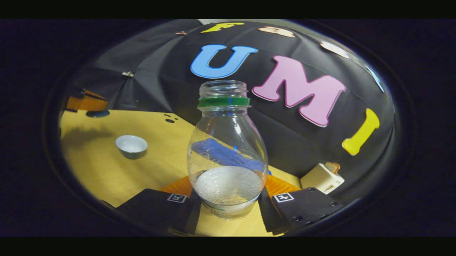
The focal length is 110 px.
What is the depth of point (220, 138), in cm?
7.2
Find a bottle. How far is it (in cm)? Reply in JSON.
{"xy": [227, 156], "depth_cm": 7.2}
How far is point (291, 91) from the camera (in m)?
0.405
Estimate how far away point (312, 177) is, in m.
0.410
